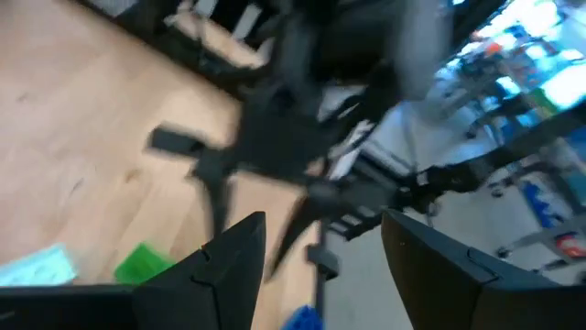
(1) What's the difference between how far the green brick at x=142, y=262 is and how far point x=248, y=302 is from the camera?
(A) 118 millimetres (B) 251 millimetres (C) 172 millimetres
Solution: C
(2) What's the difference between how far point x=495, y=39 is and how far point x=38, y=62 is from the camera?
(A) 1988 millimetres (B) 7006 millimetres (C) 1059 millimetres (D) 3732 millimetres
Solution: D
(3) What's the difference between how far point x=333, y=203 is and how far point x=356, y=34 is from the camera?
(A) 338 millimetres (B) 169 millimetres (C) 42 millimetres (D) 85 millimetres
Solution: C
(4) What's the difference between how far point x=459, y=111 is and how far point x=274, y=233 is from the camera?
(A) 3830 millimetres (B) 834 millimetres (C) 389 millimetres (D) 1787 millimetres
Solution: A
